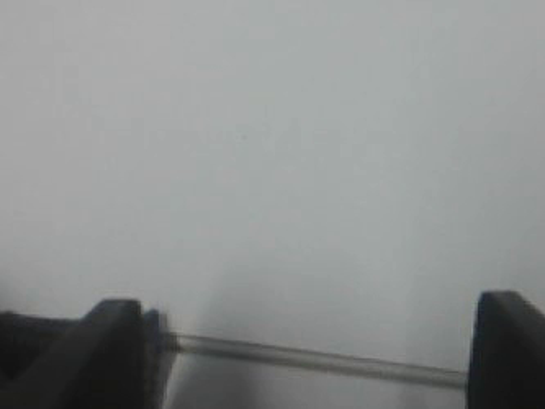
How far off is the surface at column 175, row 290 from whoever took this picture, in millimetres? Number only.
154
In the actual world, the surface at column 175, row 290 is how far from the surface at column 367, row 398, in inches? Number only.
1.6
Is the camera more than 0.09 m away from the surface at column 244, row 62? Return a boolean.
True
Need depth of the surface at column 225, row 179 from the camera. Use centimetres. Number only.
16.7
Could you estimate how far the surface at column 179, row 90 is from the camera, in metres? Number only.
0.181
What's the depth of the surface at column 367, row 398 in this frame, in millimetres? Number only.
142
